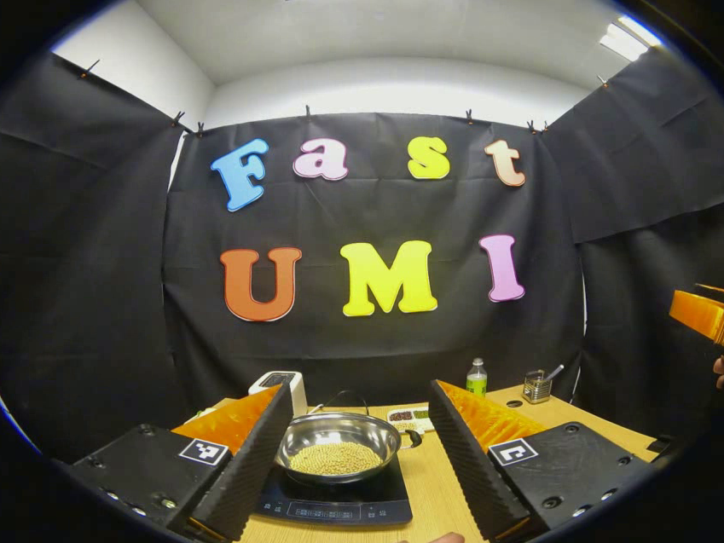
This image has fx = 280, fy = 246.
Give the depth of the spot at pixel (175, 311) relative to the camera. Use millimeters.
860
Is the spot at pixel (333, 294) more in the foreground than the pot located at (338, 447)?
No.
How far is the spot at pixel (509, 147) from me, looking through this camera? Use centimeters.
107.3
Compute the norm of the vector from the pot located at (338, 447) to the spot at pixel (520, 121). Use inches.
75.8
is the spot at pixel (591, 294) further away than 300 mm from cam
Yes.
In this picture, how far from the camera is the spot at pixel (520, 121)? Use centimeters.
121.8
